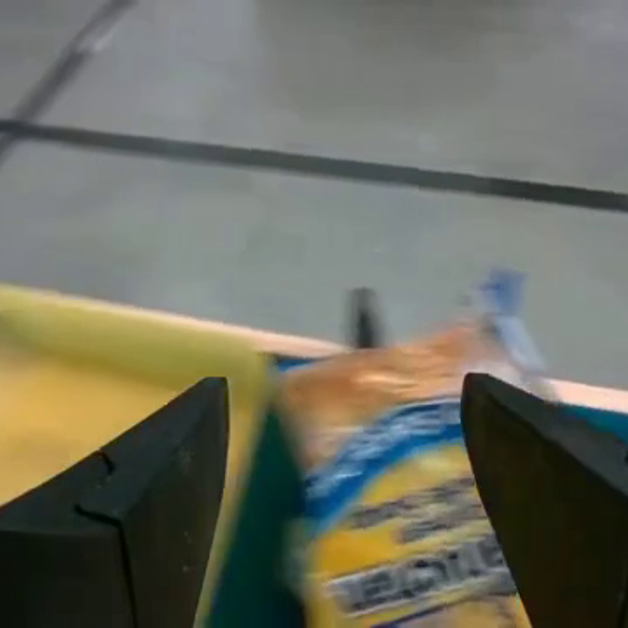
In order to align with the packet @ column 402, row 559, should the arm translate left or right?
Right

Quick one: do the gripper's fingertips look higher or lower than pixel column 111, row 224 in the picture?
Lower

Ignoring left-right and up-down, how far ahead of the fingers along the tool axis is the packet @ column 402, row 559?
Roughly 2.6 inches

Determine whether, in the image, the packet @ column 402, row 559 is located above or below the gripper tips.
Below

